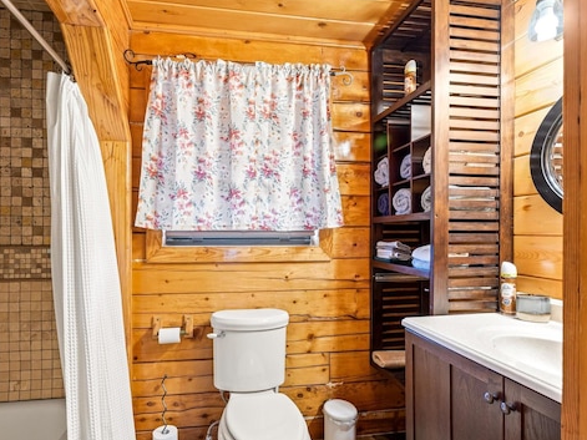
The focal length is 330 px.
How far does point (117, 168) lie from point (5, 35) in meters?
0.86

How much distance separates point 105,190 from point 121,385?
0.86 meters

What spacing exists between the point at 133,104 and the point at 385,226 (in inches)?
64.7

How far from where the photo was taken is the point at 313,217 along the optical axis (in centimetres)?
191

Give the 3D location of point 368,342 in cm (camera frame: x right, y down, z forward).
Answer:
(45, 76, 204)

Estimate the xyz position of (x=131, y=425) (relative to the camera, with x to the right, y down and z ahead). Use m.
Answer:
(-0.75, 0.95, 1.38)

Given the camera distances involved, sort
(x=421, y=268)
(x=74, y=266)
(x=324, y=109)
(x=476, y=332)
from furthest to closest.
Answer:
(x=324, y=109) > (x=421, y=268) > (x=476, y=332) > (x=74, y=266)

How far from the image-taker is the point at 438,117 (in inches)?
61.4

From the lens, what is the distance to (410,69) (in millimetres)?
1784

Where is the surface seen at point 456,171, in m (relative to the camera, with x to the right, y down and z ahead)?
(0.72, -0.21, 1.58)

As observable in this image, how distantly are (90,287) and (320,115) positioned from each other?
1484 millimetres

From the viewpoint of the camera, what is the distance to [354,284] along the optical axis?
204 cm

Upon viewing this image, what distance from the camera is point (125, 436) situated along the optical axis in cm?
131

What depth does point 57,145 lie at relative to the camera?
1050mm

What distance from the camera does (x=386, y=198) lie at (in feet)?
6.39

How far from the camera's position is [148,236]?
1.73 m

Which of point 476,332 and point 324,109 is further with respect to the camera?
point 324,109

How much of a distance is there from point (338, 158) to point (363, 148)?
0.58 feet

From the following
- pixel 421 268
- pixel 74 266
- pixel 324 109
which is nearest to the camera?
pixel 74 266

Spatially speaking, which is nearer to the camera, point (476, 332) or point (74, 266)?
point (74, 266)

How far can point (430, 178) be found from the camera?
1580 mm

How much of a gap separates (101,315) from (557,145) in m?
1.97

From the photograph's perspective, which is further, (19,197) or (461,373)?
(19,197)
